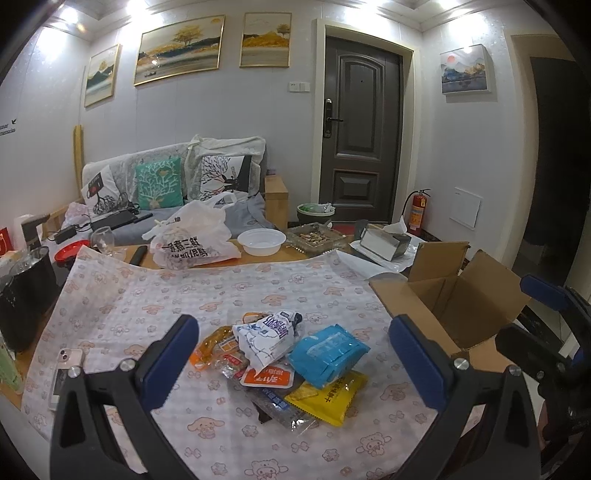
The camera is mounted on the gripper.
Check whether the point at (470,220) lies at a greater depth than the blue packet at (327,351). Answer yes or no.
Yes.
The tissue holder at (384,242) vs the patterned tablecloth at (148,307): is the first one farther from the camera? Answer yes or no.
Yes.
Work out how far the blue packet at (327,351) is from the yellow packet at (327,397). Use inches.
2.5 in.
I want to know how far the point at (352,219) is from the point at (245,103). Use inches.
61.8 in.
